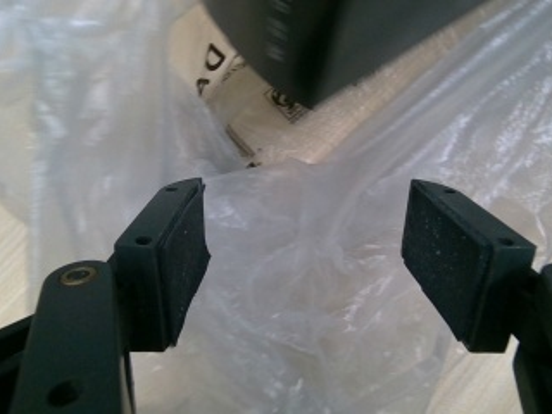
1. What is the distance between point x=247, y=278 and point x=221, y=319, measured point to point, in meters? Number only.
0.019
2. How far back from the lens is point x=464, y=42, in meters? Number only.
0.192
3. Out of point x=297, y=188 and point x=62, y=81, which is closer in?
point x=297, y=188
